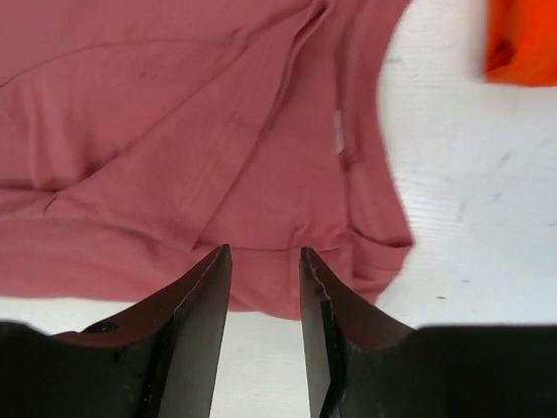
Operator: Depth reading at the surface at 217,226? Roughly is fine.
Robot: 29 centimetres
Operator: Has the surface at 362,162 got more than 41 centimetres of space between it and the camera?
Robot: no
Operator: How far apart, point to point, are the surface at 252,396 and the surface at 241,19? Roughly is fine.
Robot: 29 centimetres
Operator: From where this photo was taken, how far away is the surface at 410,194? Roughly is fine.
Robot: 27 centimetres
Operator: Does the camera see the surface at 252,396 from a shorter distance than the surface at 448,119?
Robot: no
